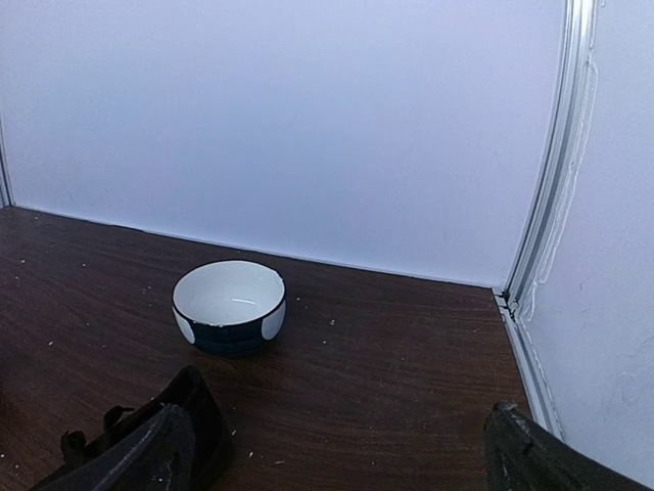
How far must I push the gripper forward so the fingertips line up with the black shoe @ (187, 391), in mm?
84 millimetres.
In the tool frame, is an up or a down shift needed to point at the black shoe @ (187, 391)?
Down.
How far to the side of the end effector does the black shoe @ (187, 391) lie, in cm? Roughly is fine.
10 centimetres to the left.
